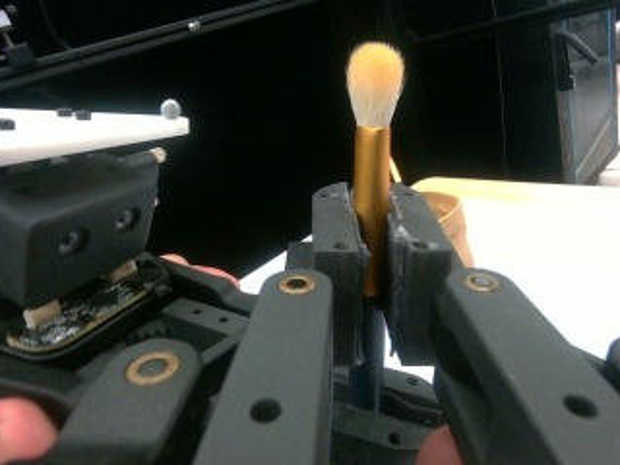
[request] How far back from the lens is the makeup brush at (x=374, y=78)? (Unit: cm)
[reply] about 9.0 cm
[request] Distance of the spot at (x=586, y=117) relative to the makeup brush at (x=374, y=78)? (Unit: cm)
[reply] about 182.2 cm
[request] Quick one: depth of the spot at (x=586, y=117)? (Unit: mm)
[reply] about 1532 mm
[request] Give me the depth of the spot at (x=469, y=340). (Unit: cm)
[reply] about 6.3 cm
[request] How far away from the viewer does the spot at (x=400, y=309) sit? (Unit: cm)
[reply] about 8.4 cm
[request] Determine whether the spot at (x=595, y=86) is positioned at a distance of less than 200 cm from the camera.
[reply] yes
